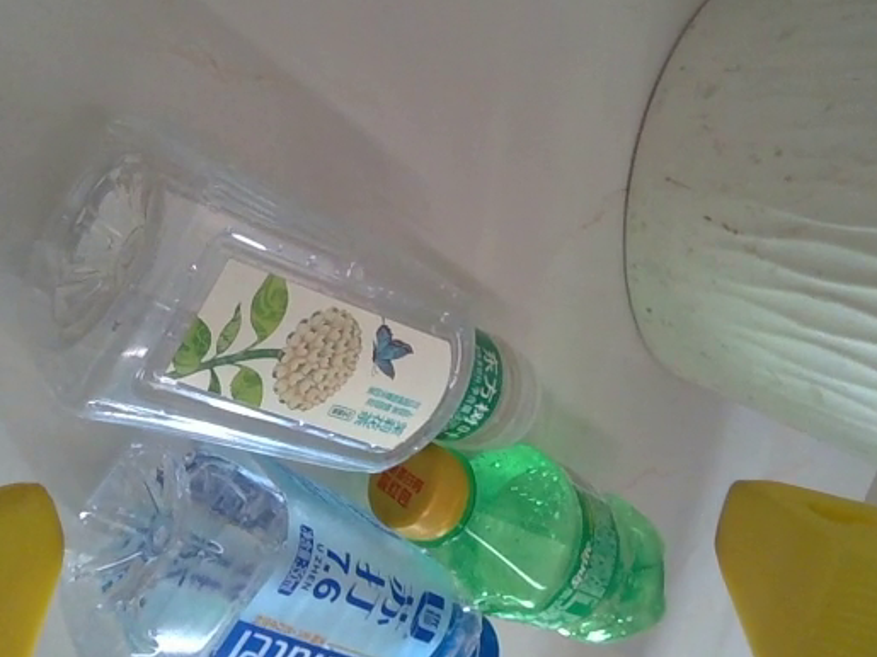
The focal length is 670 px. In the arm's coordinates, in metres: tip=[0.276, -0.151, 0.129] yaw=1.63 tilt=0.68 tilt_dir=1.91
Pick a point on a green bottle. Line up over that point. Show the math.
Green bottle: at (550, 554)
Where the gripper would land: (230, 394)
Error right in the image ≈ 0.112 m
Error up in the image ≈ -0.096 m
Image right, in the arm's axes = (cos(yaw), sin(yaw)) = (cos(1.63), sin(1.63)) = (-0.059, 0.998)
Image up, in the arm's axes = (-sin(yaw), cos(yaw)) = (-0.998, -0.059)
Move = error right · image right + error up · image up = 0.112 · (-0.059, 0.998) + (-0.096) · (-0.998, -0.059) = (0.089, 0.117) m
Goal = tip + move = (0.276, -0.151) + (0.089, 0.117) = (0.365, -0.034) m
Length of the move = √(0.089² + 0.117²) = 0.147 m
Already lined up (within 0.02 m)? 0.147 ≥ 0.02, so no
